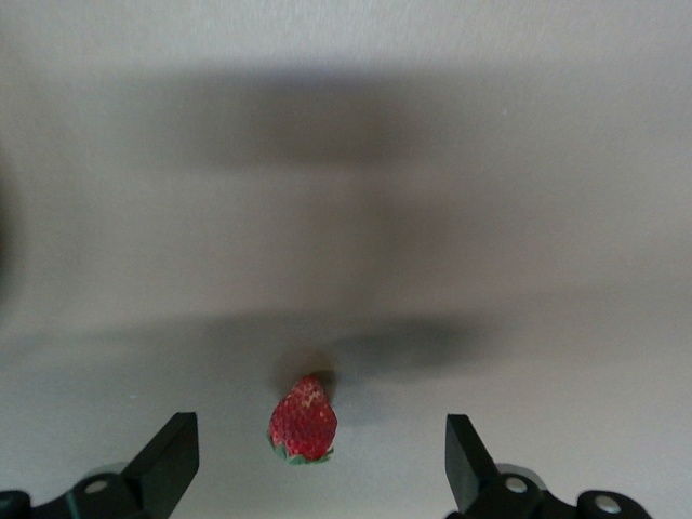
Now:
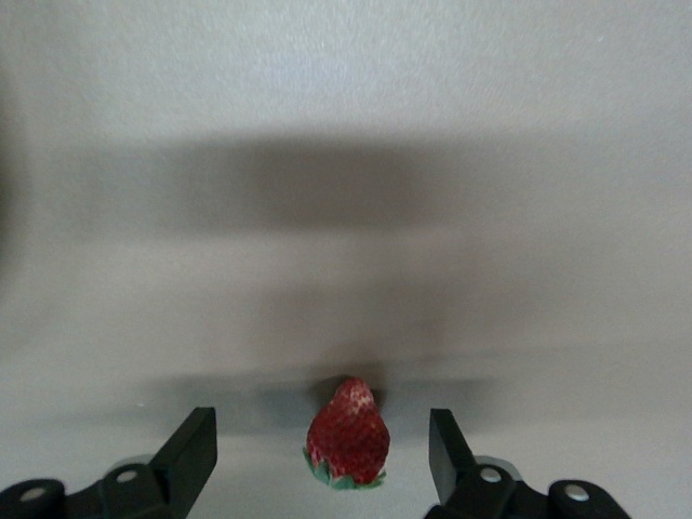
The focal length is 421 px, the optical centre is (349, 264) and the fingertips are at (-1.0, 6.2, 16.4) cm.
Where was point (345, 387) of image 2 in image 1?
[300, 384]
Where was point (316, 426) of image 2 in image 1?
[276, 416]
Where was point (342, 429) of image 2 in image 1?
[296, 419]
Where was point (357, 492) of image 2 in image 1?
[309, 466]
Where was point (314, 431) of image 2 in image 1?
[274, 420]
